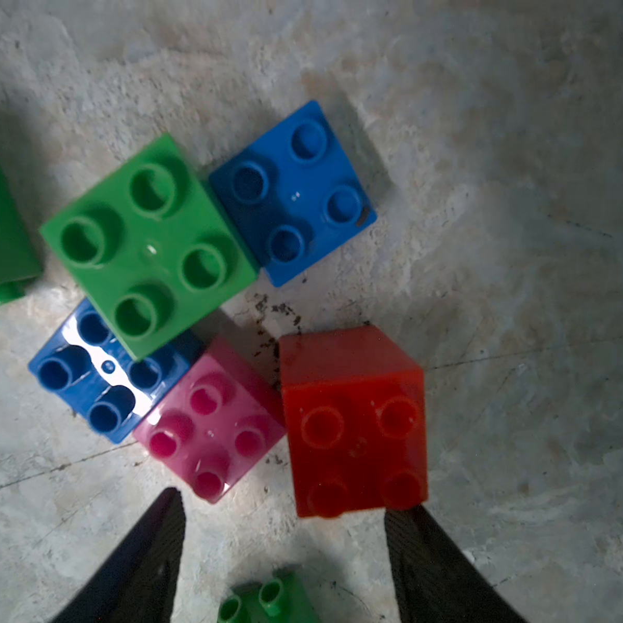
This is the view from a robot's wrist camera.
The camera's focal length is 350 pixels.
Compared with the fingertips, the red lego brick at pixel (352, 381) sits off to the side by 0.015 meters right.
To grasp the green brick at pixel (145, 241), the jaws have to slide left.
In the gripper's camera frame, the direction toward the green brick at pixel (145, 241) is up.
